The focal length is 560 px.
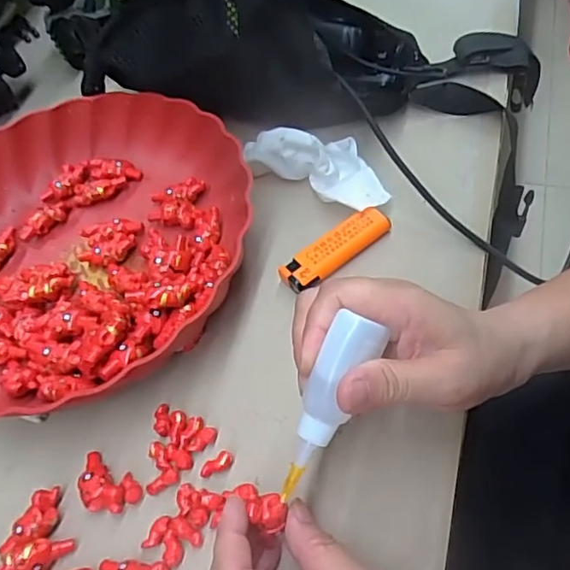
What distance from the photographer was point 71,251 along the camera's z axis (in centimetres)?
42.4

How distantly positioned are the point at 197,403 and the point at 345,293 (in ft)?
0.444

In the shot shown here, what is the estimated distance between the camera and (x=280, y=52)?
1.259 ft

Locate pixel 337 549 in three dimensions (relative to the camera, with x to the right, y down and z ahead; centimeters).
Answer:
(2.5, 11.8, 24.9)

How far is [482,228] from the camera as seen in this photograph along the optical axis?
14.30 inches

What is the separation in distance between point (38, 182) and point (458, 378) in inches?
14.44

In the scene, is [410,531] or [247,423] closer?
[410,531]

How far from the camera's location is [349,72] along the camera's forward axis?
16.71 inches

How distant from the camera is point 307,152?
0.398 metres

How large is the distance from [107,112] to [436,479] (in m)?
0.355

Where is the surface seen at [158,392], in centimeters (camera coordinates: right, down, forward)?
(-7.4, 6.5, 34.9)

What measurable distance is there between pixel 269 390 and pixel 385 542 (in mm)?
106

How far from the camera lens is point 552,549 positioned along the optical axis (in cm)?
30.6

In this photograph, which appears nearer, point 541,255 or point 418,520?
point 418,520

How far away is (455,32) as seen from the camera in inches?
23.30

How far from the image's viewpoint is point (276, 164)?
1.347 feet

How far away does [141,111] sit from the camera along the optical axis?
43.7cm

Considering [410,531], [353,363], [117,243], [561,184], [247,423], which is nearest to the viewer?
[353,363]

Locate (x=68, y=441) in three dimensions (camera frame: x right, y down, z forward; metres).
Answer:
(-0.123, 0.091, 0.345)

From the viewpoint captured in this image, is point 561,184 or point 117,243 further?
point 561,184

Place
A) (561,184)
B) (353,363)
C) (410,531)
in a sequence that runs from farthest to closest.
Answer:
(561,184) > (410,531) > (353,363)

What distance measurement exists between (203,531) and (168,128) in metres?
0.282

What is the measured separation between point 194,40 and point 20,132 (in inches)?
6.33
